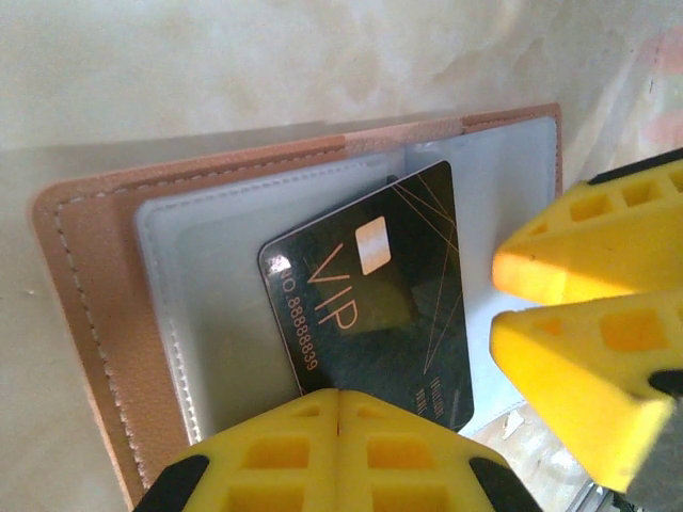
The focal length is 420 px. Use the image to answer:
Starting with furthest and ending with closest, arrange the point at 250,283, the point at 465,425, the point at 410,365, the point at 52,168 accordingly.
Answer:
1. the point at 465,425
2. the point at 410,365
3. the point at 250,283
4. the point at 52,168

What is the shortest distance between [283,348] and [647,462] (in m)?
0.073

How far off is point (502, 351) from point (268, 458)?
0.203 feet

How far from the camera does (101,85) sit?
64 millimetres

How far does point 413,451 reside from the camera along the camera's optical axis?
0.234ft

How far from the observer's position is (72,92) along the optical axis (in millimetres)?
62

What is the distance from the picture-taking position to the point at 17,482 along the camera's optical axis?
67 mm

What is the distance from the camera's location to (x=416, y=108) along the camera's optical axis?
107 mm

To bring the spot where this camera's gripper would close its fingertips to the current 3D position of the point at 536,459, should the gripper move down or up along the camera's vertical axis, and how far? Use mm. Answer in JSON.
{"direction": "down", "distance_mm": 60}

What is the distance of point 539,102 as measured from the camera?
0.144 metres

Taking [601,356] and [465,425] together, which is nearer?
[601,356]

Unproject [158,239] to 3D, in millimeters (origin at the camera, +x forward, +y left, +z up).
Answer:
(72, 30, 3)

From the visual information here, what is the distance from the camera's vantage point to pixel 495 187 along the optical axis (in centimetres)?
13.0

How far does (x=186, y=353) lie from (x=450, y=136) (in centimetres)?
8.8

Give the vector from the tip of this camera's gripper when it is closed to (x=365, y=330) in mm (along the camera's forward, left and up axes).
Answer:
(2, -6, 18)

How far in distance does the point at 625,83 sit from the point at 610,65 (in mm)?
20

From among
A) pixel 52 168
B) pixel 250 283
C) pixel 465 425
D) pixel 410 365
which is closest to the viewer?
pixel 52 168

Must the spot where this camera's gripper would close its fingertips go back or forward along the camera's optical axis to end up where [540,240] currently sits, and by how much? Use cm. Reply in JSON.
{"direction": "forward", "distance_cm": 2.2}

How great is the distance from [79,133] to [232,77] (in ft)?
0.092

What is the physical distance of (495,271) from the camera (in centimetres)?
12.7

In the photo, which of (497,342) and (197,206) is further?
(497,342)

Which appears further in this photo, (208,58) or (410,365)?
(410,365)

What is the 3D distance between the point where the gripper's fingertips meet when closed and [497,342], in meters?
0.043

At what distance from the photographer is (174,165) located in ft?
0.240

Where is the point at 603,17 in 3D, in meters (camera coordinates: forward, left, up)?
(0.162, -0.105, 0.095)

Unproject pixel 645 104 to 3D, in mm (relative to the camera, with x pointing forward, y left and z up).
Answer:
(204, -152, 76)

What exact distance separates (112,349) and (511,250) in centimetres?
10.4
